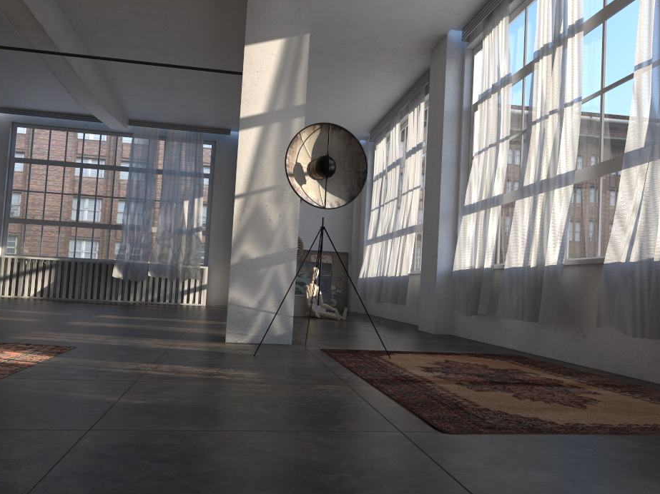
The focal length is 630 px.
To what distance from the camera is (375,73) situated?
10.0 meters

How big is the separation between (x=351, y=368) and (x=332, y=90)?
25.4 feet

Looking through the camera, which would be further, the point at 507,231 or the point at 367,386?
the point at 507,231

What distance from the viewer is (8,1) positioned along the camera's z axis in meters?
7.17

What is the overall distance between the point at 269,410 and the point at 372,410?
1.47ft

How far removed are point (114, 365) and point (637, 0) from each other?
4.61 m

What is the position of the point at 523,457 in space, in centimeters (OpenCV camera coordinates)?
(63, 69, 205)

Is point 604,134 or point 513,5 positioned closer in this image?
point 604,134

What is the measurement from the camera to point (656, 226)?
4060 mm

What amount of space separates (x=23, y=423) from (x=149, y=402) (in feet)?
1.84

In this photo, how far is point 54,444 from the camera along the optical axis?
1997mm

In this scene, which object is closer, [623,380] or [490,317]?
[623,380]

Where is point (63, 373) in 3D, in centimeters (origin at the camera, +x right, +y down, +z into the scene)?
(-141, 67, 343)

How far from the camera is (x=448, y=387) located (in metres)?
3.51

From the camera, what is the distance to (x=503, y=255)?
6.96 metres

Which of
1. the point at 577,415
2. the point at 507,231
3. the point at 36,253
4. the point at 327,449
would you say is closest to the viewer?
the point at 327,449

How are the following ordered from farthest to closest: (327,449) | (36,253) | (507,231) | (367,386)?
(36,253) → (507,231) → (367,386) → (327,449)

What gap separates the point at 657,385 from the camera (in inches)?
159

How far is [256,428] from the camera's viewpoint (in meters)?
2.32

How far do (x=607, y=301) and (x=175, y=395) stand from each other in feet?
9.88

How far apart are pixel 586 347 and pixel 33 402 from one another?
4.03m

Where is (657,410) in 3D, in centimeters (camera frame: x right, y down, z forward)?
(160, 80, 302)

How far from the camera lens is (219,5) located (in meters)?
7.97
